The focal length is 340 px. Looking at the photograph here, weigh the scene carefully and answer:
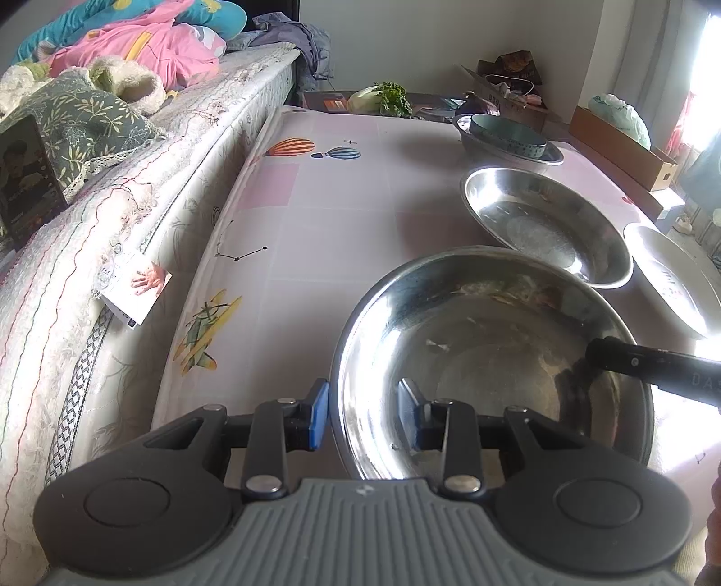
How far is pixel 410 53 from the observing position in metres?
1.451

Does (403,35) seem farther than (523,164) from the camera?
Yes

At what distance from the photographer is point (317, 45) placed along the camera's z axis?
3.881 ft

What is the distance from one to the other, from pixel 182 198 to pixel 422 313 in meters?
0.353

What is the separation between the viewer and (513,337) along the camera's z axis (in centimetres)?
19.5

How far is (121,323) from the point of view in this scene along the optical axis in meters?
0.247

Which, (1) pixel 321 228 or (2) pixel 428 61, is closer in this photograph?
(1) pixel 321 228

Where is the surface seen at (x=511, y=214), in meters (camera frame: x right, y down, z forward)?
(0.161, -0.102, 0.331)

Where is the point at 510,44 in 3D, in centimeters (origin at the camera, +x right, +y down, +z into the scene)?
(84.4, -150.7, 134.0)

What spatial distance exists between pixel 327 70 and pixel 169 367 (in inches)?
62.95

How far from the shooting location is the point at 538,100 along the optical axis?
1.304 meters

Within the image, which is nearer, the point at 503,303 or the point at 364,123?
the point at 503,303

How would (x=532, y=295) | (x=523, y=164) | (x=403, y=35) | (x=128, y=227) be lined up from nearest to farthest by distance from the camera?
(x=532, y=295) < (x=128, y=227) < (x=523, y=164) < (x=403, y=35)

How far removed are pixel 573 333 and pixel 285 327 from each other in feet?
0.627

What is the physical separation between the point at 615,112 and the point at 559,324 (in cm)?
119.0

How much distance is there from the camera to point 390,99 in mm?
583

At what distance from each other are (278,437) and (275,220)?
0.255 meters

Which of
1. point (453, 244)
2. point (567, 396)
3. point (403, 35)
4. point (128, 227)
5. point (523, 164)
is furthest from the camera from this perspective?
point (403, 35)

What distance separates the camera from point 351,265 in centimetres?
26.6

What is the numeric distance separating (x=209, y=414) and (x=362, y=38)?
6.451 ft

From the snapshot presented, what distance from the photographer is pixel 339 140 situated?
435 millimetres

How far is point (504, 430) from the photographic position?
0.286 feet

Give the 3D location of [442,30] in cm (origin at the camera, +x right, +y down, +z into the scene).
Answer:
(43.4, -151.5, 133.3)
